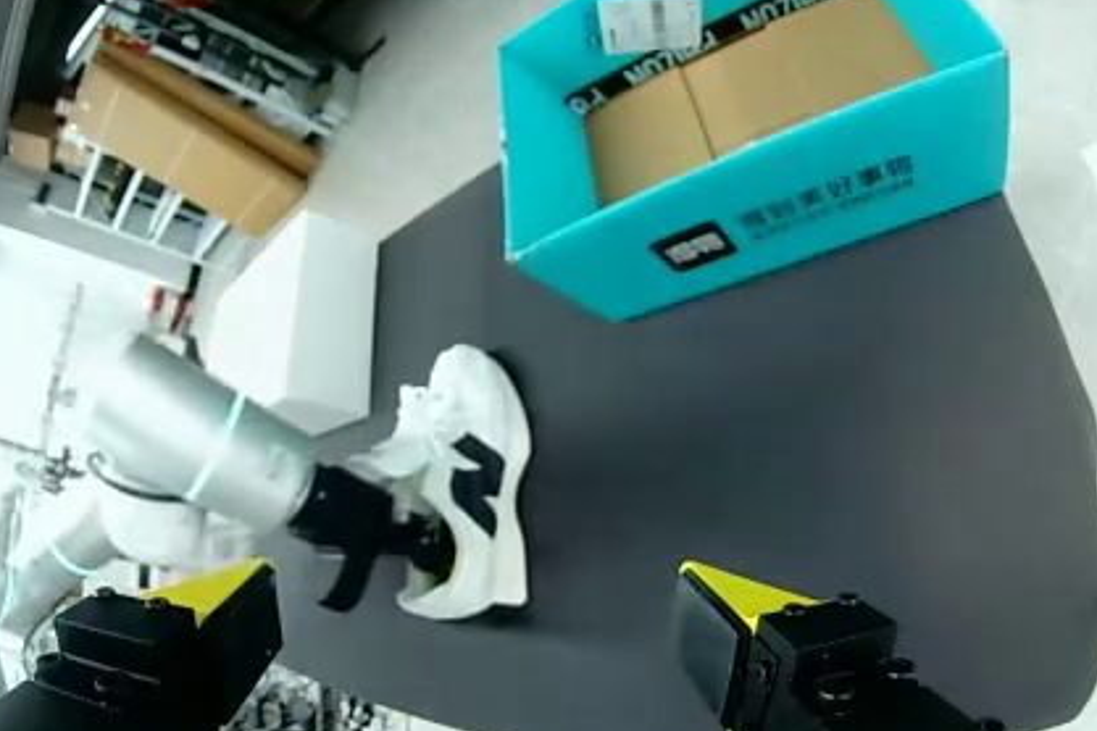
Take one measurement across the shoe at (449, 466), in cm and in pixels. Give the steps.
Actual size ≈ 22.7 cm
Edge pixels: (425, 388), (493, 604)
Size in pixels = sqrt((493 - 425)^2 + (604 - 388)^2) = 226 px
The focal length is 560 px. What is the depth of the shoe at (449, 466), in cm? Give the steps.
Depth = focal length * actual size / size in pixels = 560 * 22.7 / 226 = 56.2 cm
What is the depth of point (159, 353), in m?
0.37
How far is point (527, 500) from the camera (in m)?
0.55
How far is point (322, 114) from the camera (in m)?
3.26
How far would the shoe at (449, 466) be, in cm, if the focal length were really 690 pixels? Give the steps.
Depth = focal length * actual size / size in pixels = 690 * 22.7 / 226 = 69.3 cm
